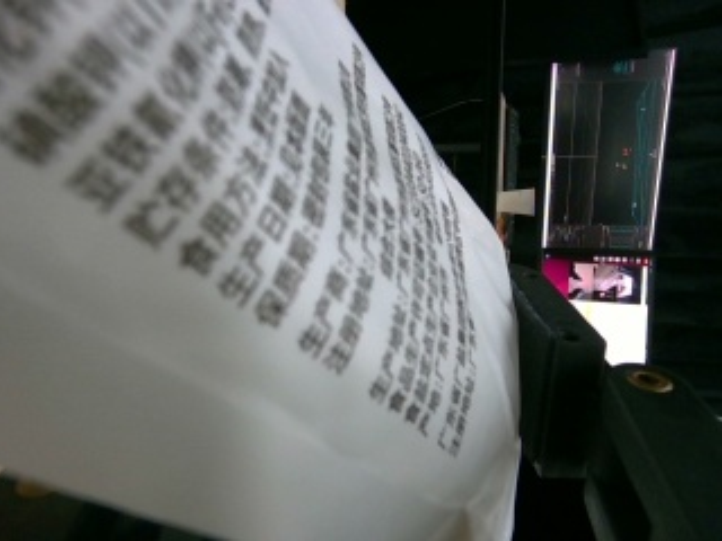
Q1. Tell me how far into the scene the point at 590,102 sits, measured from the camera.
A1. 203.5 centimetres

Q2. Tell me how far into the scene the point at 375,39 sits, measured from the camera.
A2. 183.3 centimetres

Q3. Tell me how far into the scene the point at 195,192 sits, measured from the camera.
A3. 4.4 centimetres

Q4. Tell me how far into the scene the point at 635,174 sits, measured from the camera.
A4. 204.8 centimetres

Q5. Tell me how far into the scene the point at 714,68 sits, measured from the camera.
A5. 228.9 centimetres

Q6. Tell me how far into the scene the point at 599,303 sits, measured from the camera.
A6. 216.1 centimetres

